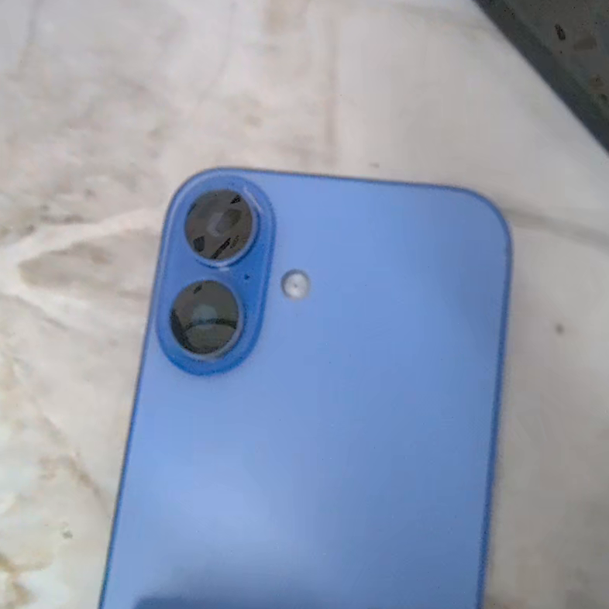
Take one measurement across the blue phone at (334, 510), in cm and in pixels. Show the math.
Actual size: about 7.0 cm
Edges: (119, 491), (489, 524)
Size in pixels = sqrt((489 - 119)^2 + (524 - 491)^2) = 371 px
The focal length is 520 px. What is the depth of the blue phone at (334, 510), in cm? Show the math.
Distance from the camera = focal length * actual size / size in pixels = 520 * 7.0 / 371 = 9.8 cm
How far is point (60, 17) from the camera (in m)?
0.125
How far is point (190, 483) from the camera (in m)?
0.100
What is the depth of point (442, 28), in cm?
11.4
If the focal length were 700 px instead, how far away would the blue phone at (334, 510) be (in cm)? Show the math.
Distance from the camera = focal length * actual size / size in pixels = 700 * 7.0 / 371 = 13.2 cm
